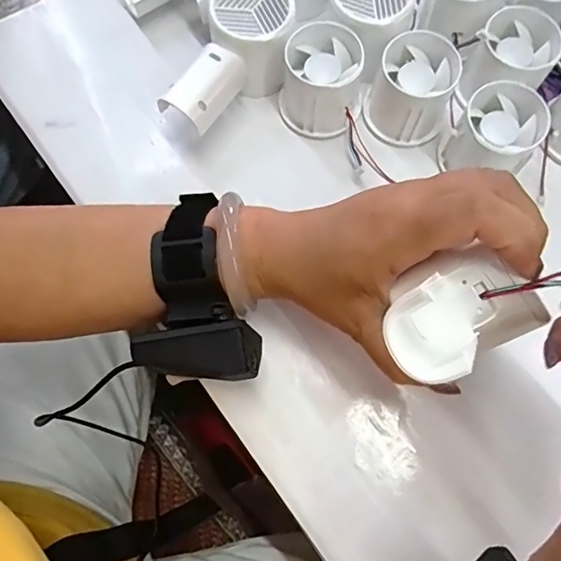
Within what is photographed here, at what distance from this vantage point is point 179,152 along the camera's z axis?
1.192ft

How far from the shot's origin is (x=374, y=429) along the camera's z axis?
30.0cm

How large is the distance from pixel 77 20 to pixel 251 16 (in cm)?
14.7

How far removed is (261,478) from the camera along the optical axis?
29.63 inches

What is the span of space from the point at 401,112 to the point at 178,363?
0.21 meters

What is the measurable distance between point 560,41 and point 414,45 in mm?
94

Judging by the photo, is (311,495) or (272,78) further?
(272,78)

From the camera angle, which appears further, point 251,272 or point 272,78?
point 272,78

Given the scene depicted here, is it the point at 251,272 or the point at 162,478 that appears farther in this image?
the point at 162,478

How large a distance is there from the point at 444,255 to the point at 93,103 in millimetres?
279

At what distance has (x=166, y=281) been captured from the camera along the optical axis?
264 millimetres

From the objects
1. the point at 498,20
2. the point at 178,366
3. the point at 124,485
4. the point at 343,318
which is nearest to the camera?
the point at 343,318

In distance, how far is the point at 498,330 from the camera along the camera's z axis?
0.753 ft

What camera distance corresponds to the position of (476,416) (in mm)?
298

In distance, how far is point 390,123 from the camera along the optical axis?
34.1cm

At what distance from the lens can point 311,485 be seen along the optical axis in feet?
0.96

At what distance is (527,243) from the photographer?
196mm

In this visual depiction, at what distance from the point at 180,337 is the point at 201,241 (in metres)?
0.05

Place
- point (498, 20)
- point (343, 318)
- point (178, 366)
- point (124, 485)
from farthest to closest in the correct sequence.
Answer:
point (124, 485) > point (498, 20) > point (178, 366) > point (343, 318)

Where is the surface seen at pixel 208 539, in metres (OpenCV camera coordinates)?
(-0.074, 0.265, 0.506)

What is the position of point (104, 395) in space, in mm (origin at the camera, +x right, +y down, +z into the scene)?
(-176, 116, 499)

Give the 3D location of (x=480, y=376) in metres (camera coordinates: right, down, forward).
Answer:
(0.123, 0.059, 0.303)

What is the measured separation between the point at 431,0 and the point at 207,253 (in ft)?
0.78
